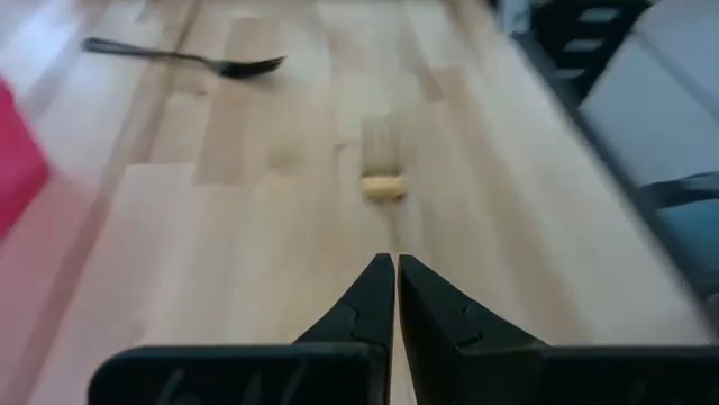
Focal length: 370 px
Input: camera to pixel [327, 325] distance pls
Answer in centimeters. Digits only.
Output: 6.4
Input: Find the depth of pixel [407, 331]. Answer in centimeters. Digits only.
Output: 9.0
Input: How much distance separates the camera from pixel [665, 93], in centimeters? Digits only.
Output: 180.7
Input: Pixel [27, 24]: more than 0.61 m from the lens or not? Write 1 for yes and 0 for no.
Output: 0
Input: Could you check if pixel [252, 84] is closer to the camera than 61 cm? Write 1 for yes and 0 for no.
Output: 1
